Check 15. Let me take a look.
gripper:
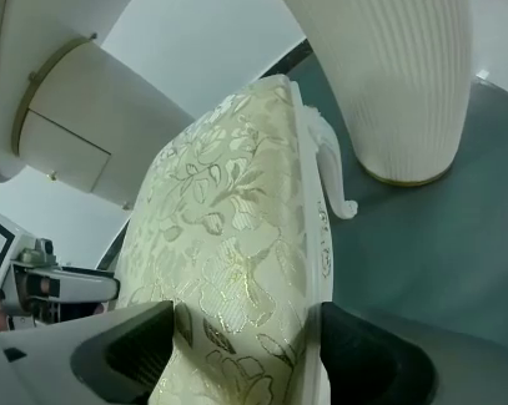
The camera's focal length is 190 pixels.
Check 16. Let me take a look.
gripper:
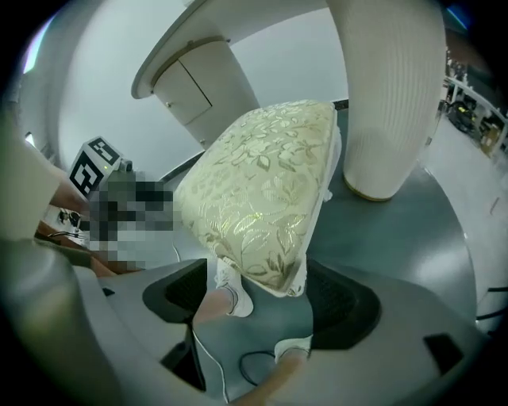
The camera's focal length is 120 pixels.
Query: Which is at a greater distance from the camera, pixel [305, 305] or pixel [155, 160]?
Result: Pixel [155, 160].
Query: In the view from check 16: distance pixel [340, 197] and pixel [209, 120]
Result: Around 0.665 metres.
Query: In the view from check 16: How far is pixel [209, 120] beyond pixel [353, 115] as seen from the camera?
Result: Around 0.161 metres.
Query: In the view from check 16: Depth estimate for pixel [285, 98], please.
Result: Around 0.785 metres.
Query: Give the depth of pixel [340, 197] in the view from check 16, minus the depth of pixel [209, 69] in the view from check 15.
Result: -0.353 metres.
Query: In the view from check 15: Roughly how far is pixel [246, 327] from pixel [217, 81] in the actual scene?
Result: Around 1.081 metres.
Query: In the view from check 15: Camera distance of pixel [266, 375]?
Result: Around 0.059 metres.
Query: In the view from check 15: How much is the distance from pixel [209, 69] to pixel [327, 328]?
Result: Around 1.084 metres.
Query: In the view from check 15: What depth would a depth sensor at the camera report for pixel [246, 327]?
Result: Around 0.068 metres.
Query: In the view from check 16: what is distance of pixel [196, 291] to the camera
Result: Around 0.065 metres.
